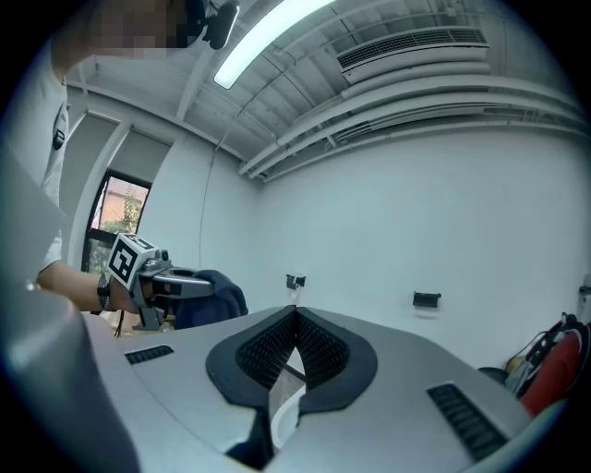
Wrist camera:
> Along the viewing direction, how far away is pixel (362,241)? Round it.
109 cm
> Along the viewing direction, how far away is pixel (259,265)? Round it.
180 cm
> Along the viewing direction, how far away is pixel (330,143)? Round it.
140 cm
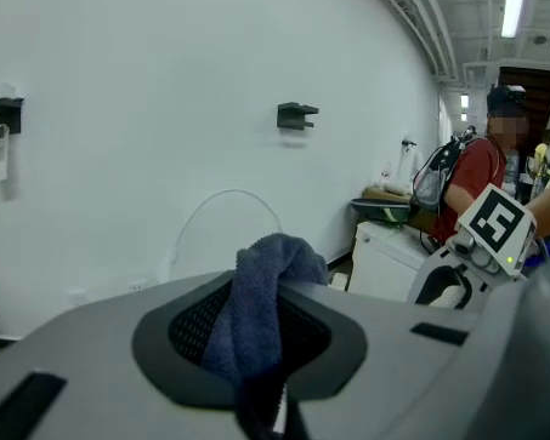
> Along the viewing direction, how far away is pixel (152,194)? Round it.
52 cm
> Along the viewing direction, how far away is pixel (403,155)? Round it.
187 cm
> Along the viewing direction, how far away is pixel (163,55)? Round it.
36 cm
